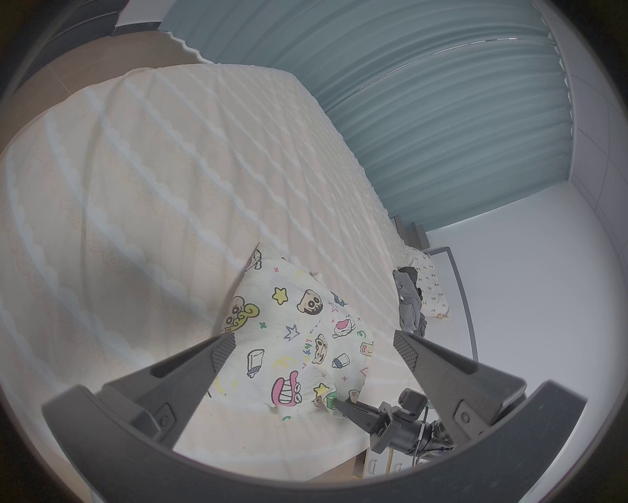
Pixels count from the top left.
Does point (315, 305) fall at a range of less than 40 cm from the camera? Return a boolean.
true
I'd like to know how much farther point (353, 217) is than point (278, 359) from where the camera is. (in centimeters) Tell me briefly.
Point (353, 217) is more remote from the camera than point (278, 359) by 45.2 cm.
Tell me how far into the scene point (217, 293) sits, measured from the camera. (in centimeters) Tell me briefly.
The range from the camera to point (217, 293) is 17.9 cm.
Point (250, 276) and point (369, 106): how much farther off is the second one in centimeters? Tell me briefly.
Point (369, 106) is farther from the camera than point (250, 276) by 76.2 cm.
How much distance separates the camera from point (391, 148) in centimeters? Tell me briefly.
Measured from the camera, point (391, 148) is 118.9 cm away.
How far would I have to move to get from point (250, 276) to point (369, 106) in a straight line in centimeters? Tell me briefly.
The Euclidean distance from point (250, 276) to point (369, 106) measures 140.6 cm.
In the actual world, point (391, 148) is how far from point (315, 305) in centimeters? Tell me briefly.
The actual distance between point (391, 148) and point (315, 305) is close to 147.0 cm.
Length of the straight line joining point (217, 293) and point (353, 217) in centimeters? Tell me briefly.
In the real scene, point (217, 293) and point (353, 217) are separated by 54.6 cm, point to point.
